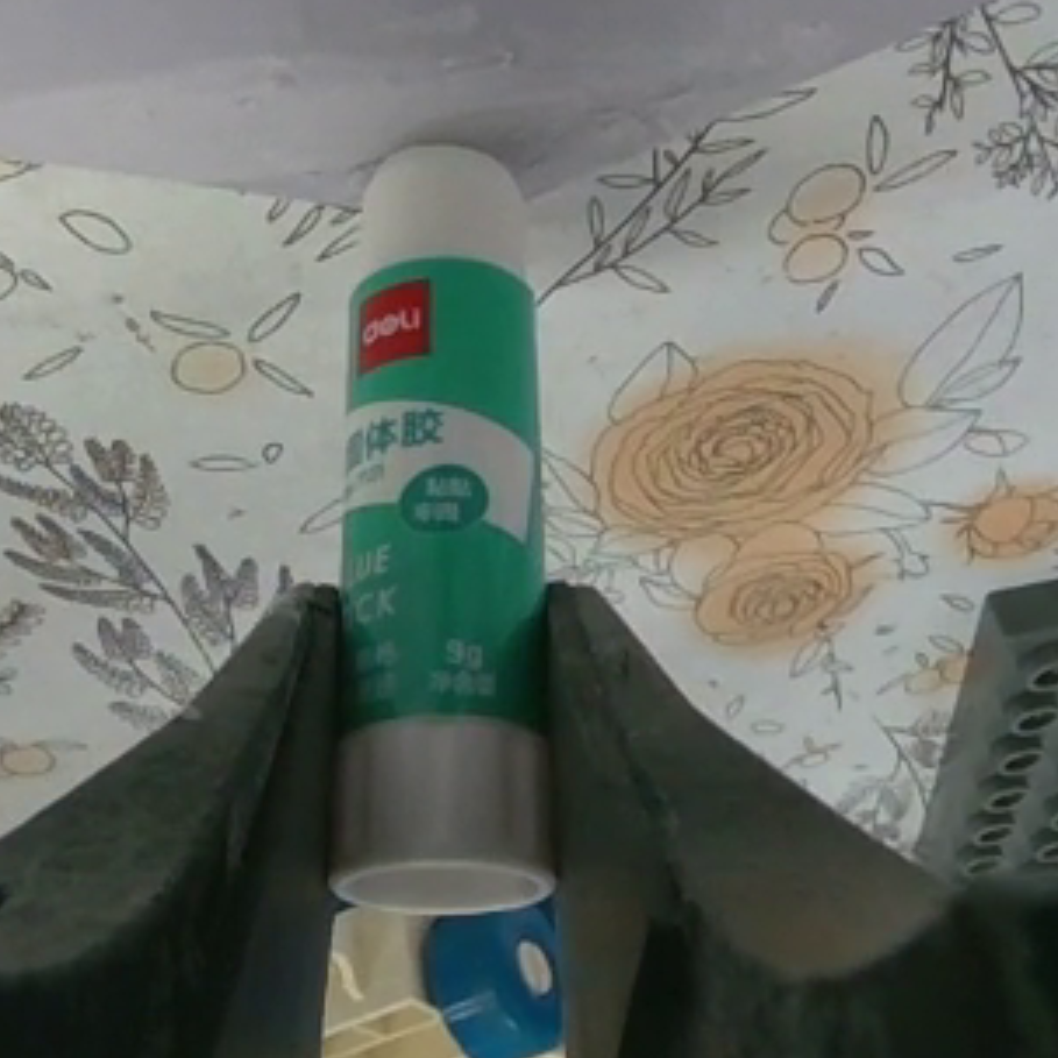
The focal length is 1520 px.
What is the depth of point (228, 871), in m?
0.08
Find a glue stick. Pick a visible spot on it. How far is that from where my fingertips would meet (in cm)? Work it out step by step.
Where the fingertips would meet: at (442, 605), depth ≈ 14.9 cm
Glue stick: at (441, 766), depth ≈ 12.5 cm
Ahead = object depth - fingertip depth = 12.5 - 14.9 = -2.4 cm
Right of the fingertips ≈ 0.0 cm
Down from the fingertips ≈ 1.0 cm
Total distance = √(ahead² + right² + down²) = √((-2.4)² + 0.0² + 1.0²) = 2.6 cm
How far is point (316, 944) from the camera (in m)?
0.11
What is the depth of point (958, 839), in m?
0.31
